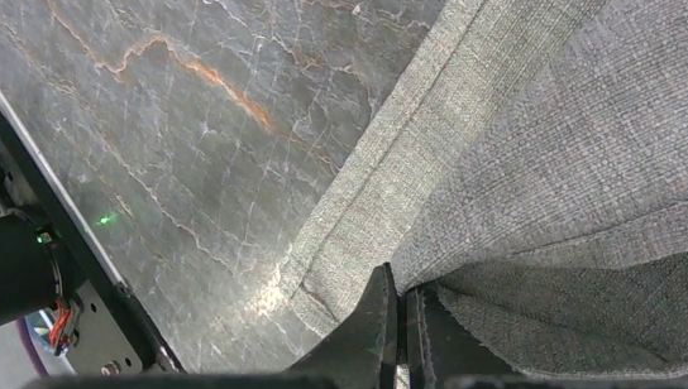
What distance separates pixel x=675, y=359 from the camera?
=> approx. 145 millimetres
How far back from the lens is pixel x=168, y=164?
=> approx. 283 millimetres
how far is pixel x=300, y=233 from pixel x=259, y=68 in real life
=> approx. 69 millimetres
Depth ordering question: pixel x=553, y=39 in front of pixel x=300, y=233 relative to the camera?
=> yes
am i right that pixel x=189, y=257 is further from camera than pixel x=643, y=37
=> yes
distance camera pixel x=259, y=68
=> approx. 228 millimetres
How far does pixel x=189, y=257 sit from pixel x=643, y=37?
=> approx. 245 millimetres
